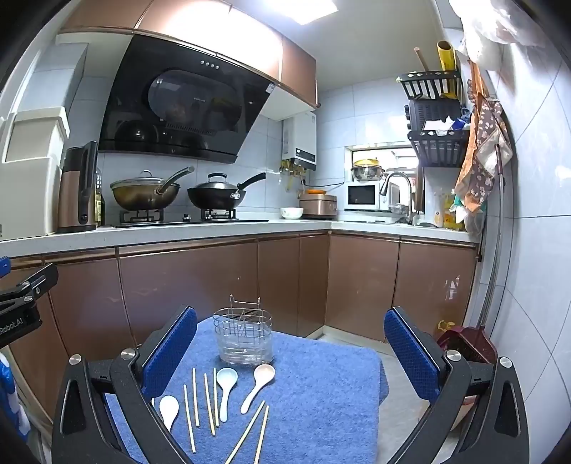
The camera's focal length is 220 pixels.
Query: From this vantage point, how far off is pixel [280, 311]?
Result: 1068 mm
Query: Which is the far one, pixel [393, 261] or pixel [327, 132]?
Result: Pixel [327, 132]
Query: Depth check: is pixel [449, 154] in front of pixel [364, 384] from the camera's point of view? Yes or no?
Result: No
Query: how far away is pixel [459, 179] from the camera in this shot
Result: 690 mm
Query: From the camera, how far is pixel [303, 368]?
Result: 490 mm
